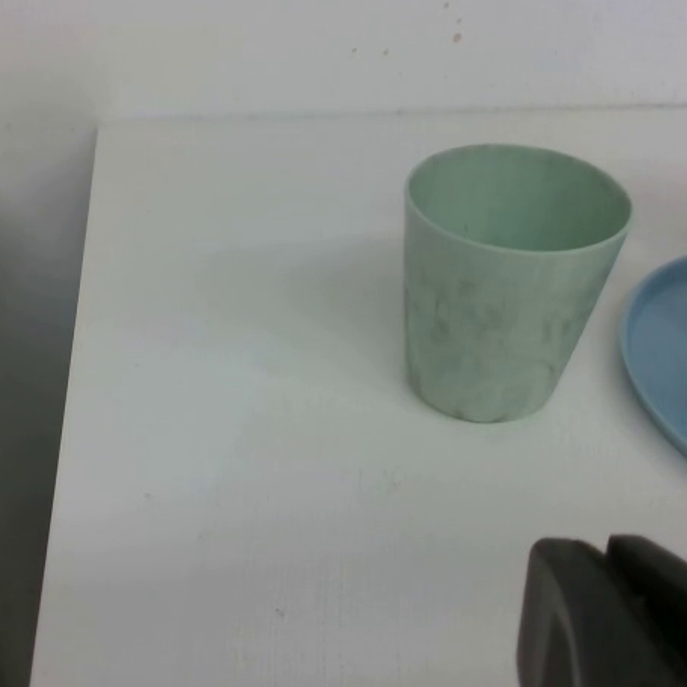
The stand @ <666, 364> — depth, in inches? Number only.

16

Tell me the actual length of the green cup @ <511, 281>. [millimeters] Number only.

110

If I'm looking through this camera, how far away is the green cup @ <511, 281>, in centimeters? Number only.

31

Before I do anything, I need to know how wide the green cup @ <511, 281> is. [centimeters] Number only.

7

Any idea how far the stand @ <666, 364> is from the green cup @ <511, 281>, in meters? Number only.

0.13

